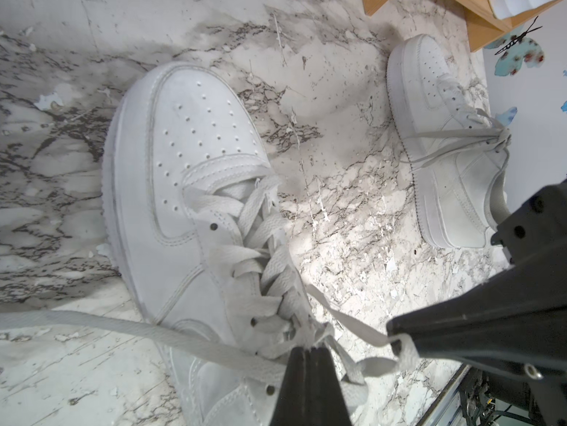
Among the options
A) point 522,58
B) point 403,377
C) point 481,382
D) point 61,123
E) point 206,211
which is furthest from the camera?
point 522,58

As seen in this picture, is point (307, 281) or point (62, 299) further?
point (307, 281)

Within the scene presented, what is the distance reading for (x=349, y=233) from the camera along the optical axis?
27.9 cm

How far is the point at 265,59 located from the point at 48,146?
0.577 ft

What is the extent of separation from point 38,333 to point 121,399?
6.1 cm

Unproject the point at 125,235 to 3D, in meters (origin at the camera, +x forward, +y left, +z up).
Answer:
(0.145, 0.086, -0.012)

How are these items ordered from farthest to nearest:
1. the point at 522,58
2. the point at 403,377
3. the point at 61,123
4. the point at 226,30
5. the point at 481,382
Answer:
1. the point at 522,58
2. the point at 481,382
3. the point at 403,377
4. the point at 226,30
5. the point at 61,123

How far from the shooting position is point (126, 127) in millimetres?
145

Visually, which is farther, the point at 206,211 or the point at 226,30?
the point at 226,30

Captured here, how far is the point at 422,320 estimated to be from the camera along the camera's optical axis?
94 millimetres

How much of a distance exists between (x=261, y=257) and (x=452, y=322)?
88 mm

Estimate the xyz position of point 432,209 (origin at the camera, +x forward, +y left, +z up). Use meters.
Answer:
(0.331, -0.213, 0.004)

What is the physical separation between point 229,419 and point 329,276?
16.7cm

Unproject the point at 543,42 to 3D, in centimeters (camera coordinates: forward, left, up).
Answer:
(51.2, -59.1, 36.4)

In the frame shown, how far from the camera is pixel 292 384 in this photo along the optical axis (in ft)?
0.237

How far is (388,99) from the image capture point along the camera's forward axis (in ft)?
1.109

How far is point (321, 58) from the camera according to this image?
277mm

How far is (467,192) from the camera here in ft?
0.937

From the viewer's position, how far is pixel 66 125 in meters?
0.164

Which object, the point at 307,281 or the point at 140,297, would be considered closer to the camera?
the point at 140,297

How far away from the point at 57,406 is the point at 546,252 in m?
0.255

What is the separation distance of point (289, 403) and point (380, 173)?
0.299 meters

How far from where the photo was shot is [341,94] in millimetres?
290
